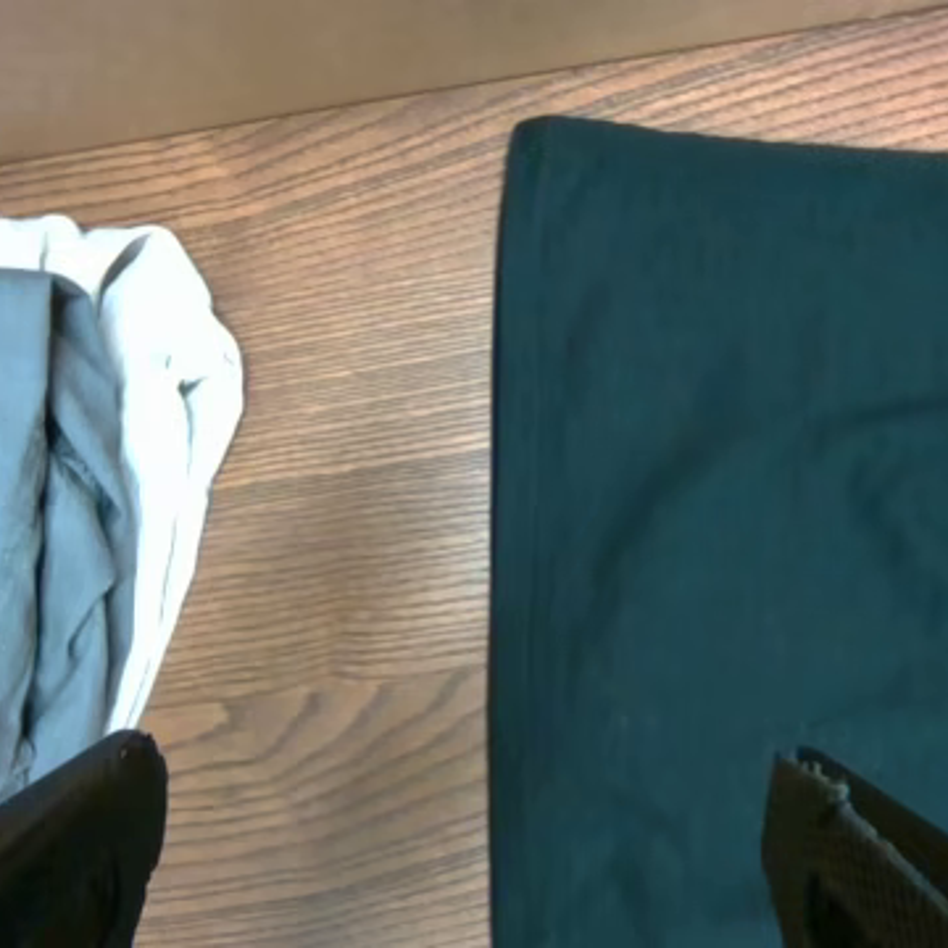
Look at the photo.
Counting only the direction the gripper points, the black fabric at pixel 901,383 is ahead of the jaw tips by 269 mm.
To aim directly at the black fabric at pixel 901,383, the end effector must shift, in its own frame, down.
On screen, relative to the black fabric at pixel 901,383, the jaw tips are lower.
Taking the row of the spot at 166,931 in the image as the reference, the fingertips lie above it.
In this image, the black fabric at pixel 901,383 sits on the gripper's right.
